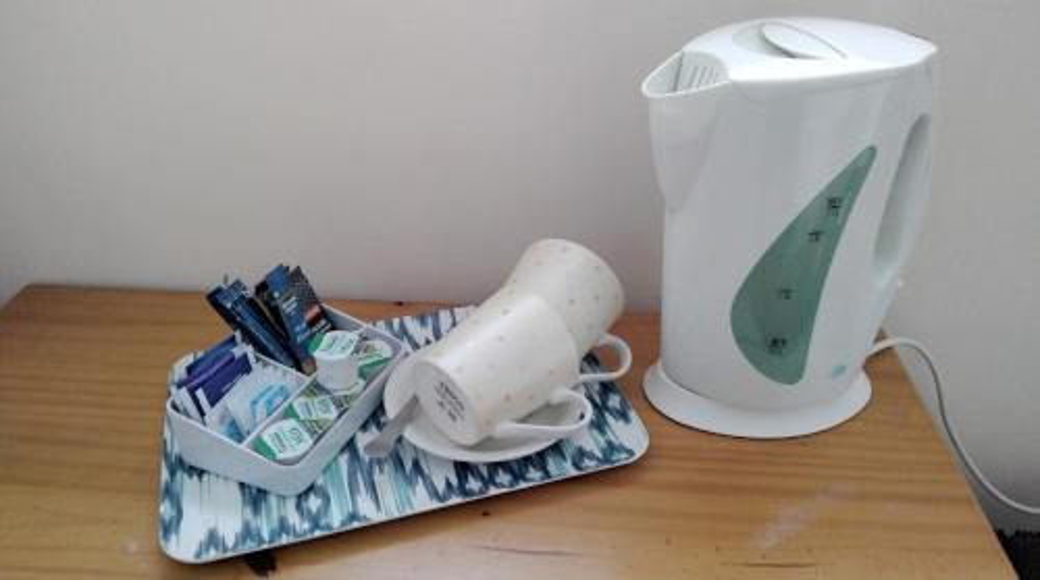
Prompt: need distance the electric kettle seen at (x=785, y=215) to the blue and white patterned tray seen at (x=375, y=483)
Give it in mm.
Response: roughly 285mm

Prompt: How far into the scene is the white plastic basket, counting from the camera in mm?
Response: roughly 683mm

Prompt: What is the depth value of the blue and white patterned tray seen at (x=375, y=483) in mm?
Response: roughly 705mm

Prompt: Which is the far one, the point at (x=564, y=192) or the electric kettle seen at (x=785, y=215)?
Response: the point at (x=564, y=192)

